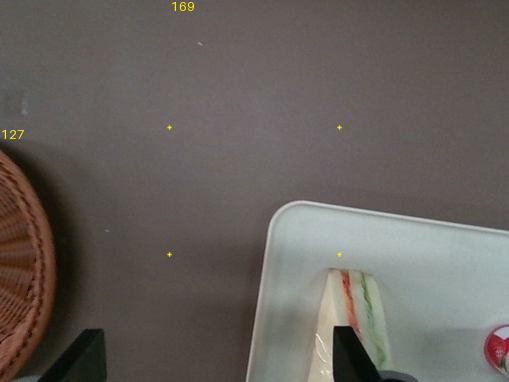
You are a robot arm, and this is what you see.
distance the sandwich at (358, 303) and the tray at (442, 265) 97 millimeters.
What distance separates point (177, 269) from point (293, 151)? 173 millimeters.
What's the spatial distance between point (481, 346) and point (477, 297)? 49 millimeters.
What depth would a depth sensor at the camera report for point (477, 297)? 388 millimeters.
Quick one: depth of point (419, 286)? 392 millimeters.
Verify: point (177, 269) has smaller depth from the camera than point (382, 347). No.
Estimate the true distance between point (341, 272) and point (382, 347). 79 millimeters.
